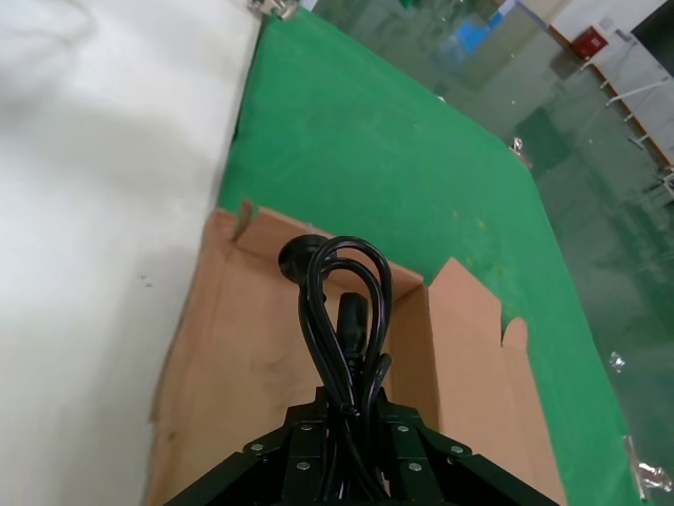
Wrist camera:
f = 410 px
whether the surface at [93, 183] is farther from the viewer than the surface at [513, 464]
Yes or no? no
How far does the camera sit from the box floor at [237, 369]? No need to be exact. approximately 30 centimeters
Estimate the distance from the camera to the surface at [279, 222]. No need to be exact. approximately 33 centimeters
